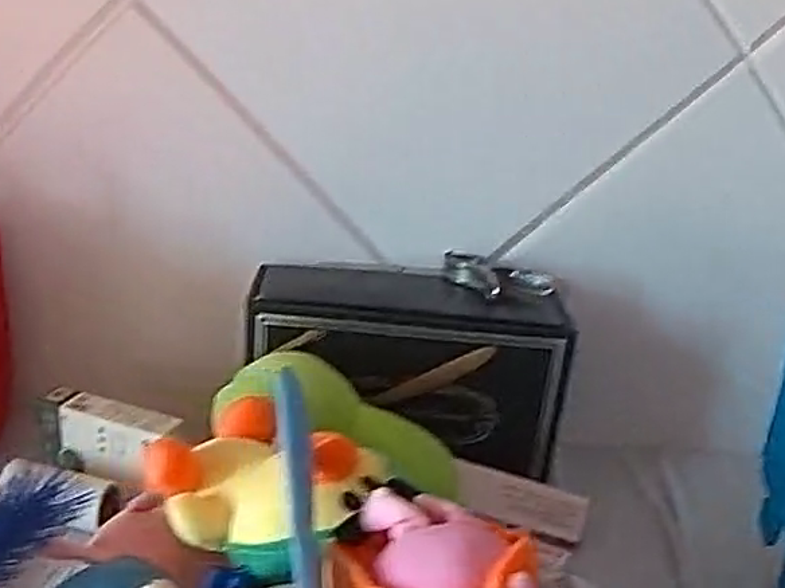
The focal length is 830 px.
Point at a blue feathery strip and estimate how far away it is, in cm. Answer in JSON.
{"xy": [8, 525], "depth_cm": 49.0}
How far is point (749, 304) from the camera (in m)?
0.768
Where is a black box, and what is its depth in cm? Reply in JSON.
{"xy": [389, 332], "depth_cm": 66.8}
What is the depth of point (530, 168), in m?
0.731
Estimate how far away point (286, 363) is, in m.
0.615
